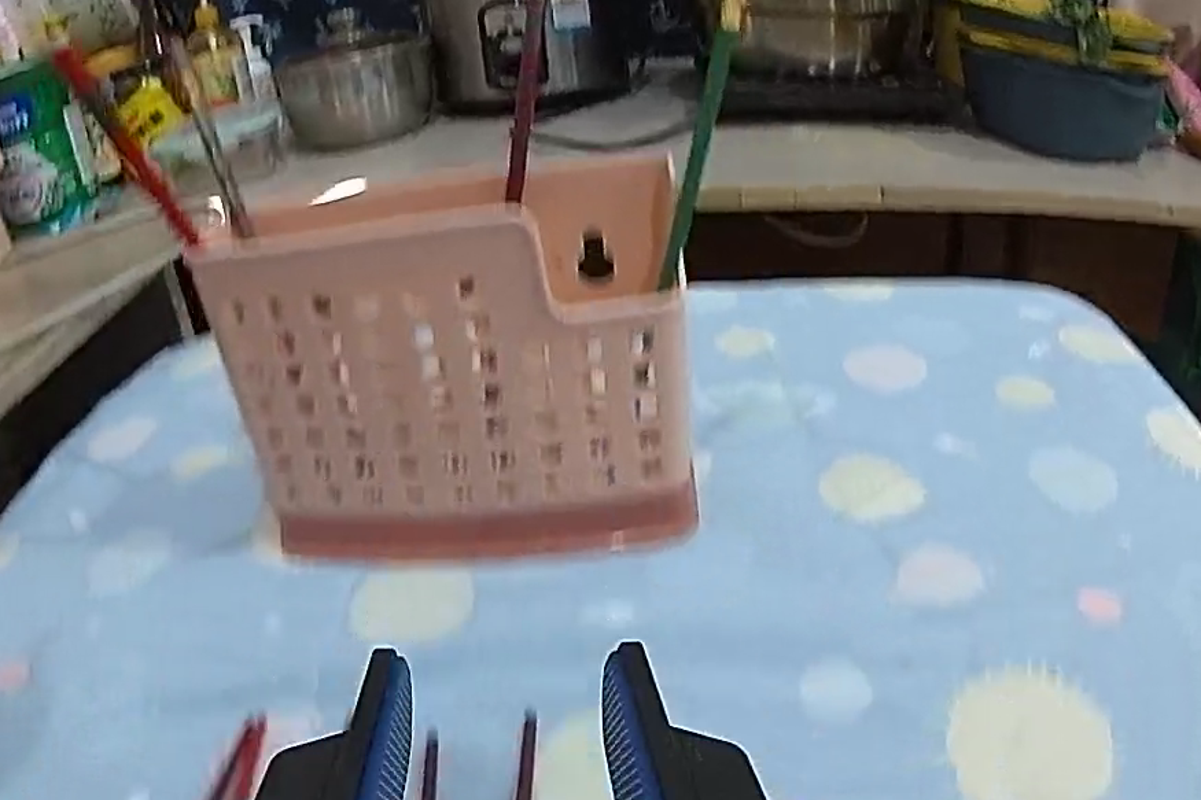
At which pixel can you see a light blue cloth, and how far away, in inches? x=979, y=616, 11.1 inches
